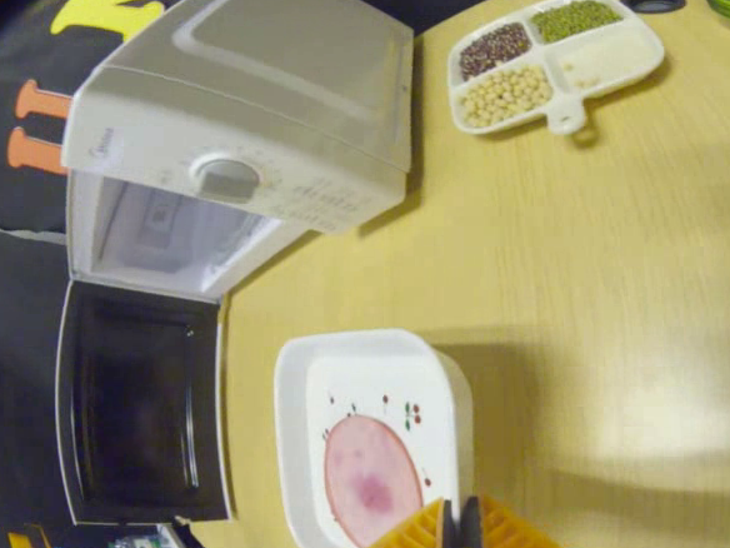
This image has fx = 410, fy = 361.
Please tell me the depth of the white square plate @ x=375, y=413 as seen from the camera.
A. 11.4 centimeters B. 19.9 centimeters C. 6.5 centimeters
B.
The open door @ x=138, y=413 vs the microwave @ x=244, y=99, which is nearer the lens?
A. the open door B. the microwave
B.
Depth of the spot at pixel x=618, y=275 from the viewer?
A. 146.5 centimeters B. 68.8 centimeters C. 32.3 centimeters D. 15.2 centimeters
D.
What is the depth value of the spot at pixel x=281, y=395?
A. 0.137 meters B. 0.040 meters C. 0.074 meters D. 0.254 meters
D.
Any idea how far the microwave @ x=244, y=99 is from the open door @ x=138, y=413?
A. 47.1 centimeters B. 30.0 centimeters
A.
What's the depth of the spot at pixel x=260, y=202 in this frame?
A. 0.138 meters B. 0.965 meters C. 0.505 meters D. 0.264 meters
D.
